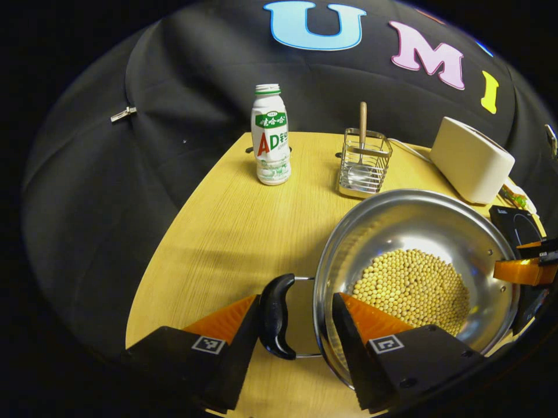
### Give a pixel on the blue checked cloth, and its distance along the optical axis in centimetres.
no blue checked cloth in view

